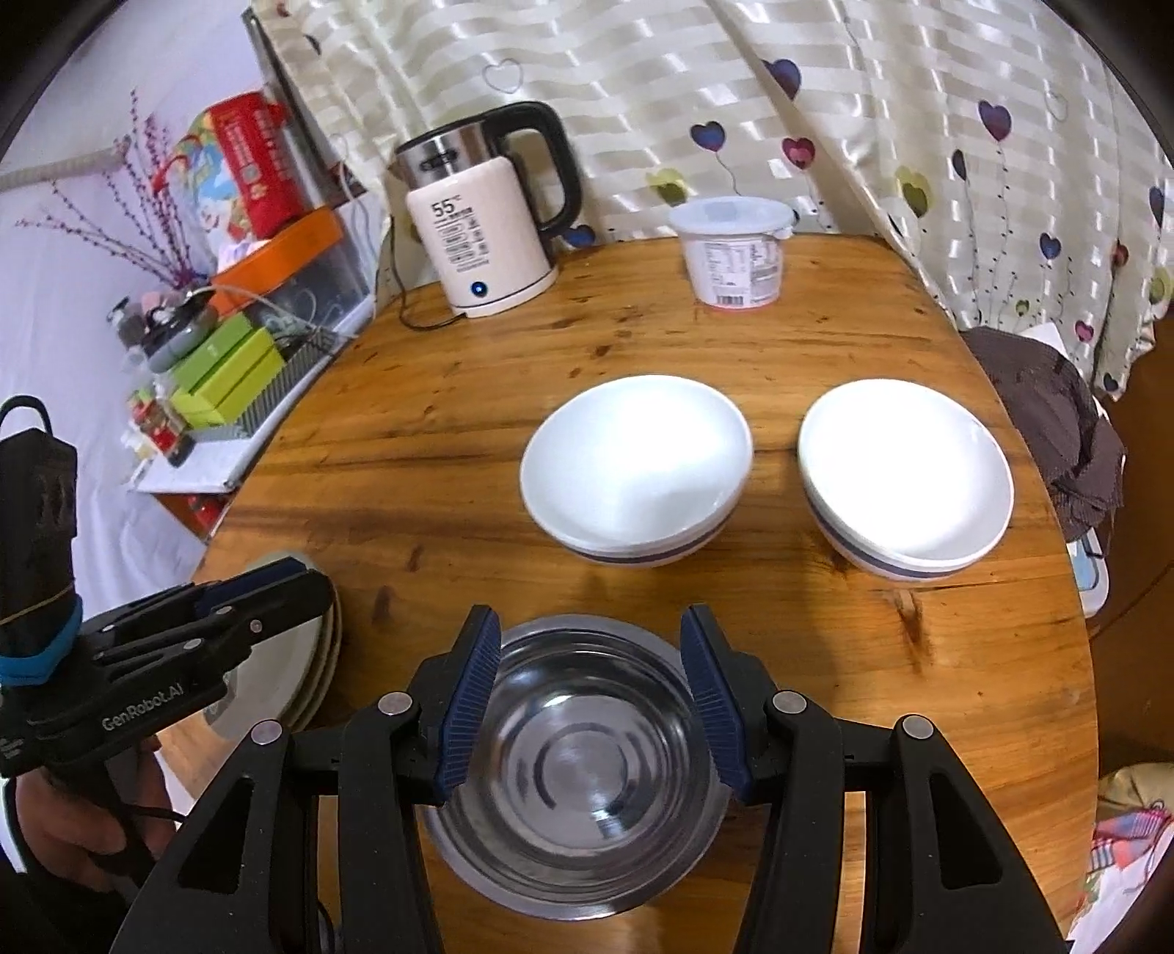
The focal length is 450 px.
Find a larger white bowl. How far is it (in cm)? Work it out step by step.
Location: (637, 472)
Opposite edges: (520, 470), (750, 470)
Size in pixels = 750 - 520 = 230 px
Real size: about 10.9 cm
Depth = focal length * real size / size in pixels = 450 * 10.9 / 230 = 21.3 cm
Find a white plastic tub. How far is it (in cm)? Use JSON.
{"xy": [731, 236], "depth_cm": 31.0}
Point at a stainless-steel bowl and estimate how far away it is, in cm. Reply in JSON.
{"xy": [593, 796], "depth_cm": 16.8}
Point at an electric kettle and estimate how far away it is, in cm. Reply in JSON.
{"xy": [470, 203], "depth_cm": 39.3}
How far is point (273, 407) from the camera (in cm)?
54.4
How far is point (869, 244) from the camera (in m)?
0.43
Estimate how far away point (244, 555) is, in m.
0.35
